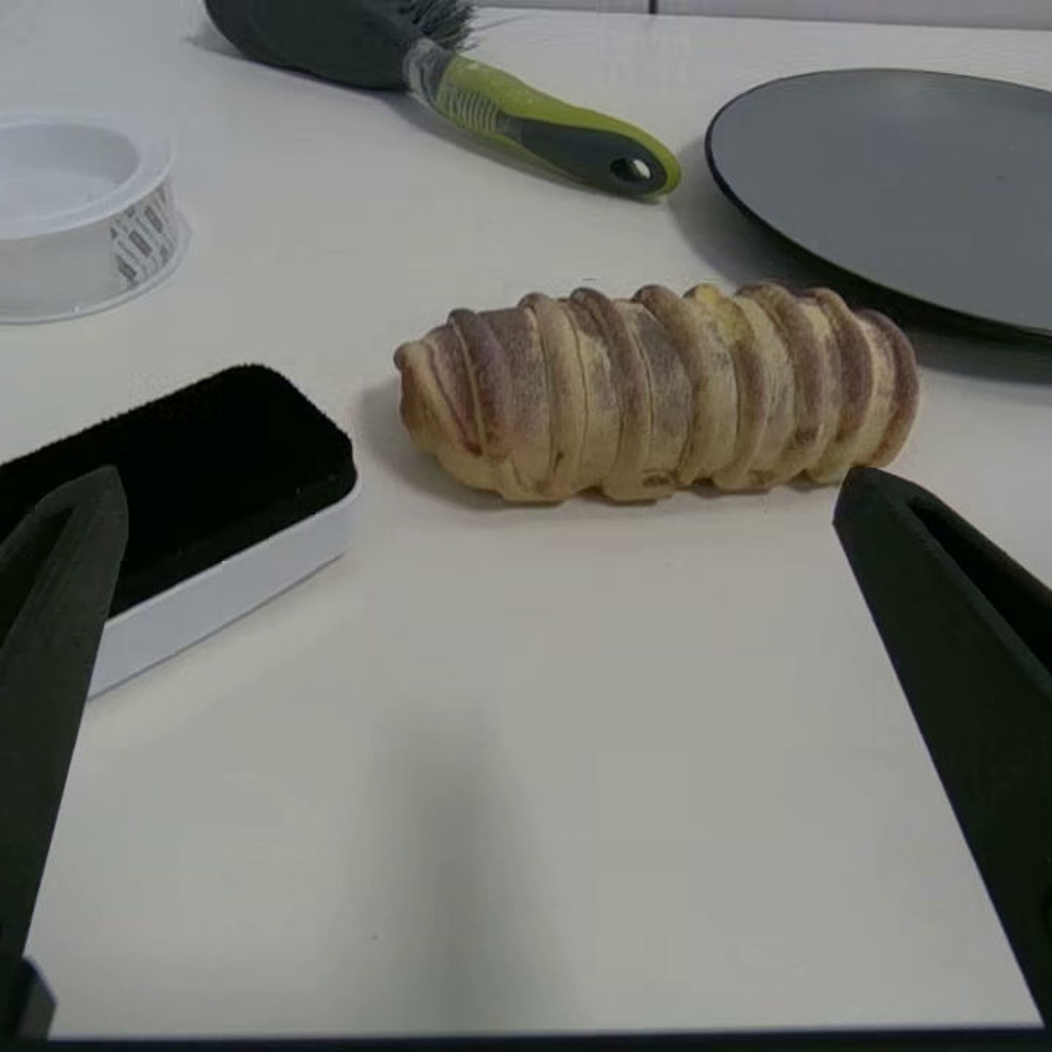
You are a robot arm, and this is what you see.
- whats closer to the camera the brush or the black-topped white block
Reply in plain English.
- Between the brush and the black-topped white block, the lens is nearest to the black-topped white block.
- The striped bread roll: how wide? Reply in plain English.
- The striped bread roll has a width of 0.061 m.
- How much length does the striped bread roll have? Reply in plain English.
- Physically, the striped bread roll is about 0.144 m in length.
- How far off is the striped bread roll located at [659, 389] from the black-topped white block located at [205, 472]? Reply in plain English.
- Measured in 3D, the distance from the black-topped white block to the striped bread roll is 0.119 m.
